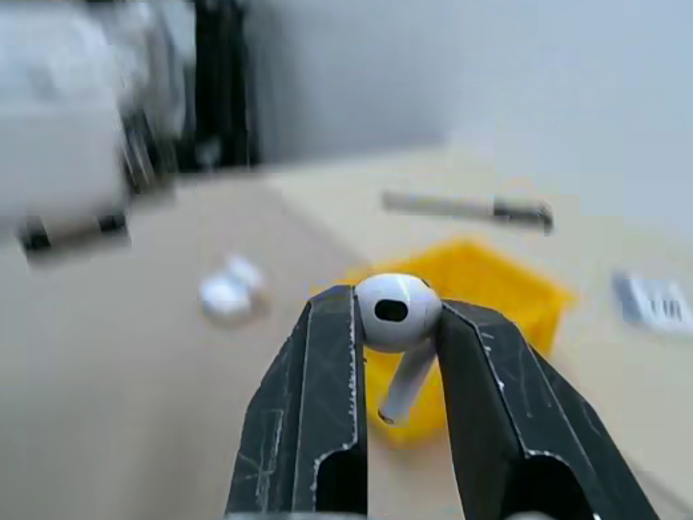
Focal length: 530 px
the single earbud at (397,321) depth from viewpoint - 4 inches.
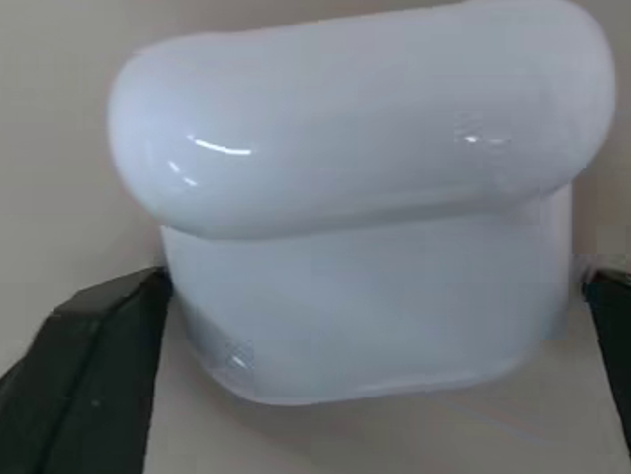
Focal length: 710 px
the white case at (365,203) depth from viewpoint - 3 inches.
